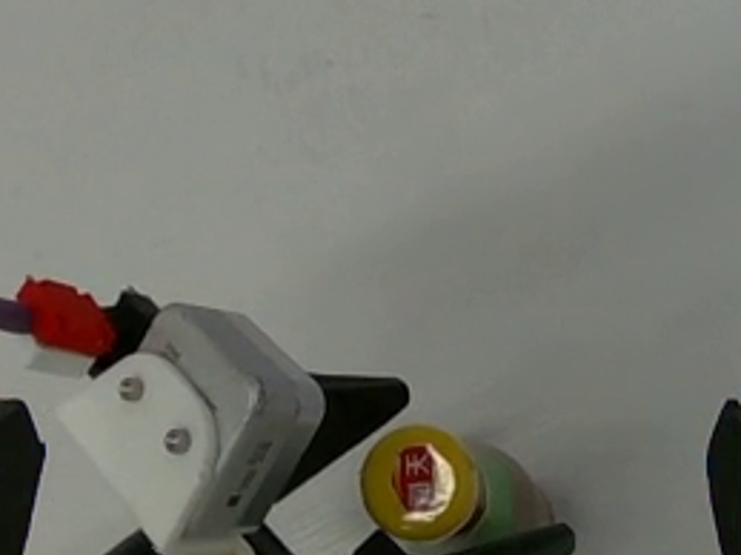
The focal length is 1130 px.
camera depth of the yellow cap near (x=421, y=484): 31.7 cm.
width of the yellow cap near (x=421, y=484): 3.3 cm.
